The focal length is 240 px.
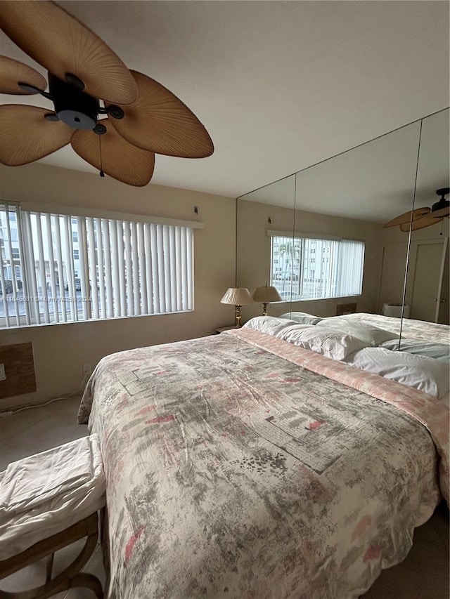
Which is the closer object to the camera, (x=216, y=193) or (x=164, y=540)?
(x=164, y=540)

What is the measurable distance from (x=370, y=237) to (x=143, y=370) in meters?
1.98

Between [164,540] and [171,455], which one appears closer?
[164,540]

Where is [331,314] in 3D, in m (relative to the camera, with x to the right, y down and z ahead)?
(1.01, 0.14, 2.28)

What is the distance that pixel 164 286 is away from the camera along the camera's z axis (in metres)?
3.05

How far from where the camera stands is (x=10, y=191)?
7.17ft

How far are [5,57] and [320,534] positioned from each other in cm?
172

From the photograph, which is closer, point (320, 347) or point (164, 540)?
point (164, 540)

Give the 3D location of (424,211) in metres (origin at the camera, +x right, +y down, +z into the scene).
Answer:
(1.31, -0.58, 1.58)

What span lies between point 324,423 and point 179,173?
253cm

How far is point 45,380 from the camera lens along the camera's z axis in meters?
2.48

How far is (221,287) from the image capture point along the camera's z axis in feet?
11.4

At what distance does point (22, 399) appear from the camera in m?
2.40

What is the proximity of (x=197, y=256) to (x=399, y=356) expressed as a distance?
2.43 metres

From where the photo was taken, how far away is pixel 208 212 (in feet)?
10.6

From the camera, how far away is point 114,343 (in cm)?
279

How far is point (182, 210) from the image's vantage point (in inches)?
119

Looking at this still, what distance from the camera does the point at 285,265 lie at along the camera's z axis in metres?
2.84

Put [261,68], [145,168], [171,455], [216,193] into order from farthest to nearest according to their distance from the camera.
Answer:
[216,193] → [145,168] → [261,68] → [171,455]

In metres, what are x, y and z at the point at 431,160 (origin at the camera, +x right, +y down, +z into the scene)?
(1.32, -0.89, 1.54)

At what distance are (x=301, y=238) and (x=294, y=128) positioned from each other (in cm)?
110

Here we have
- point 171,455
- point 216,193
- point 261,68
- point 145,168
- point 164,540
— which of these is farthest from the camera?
point 216,193

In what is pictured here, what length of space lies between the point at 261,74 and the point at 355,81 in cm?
49
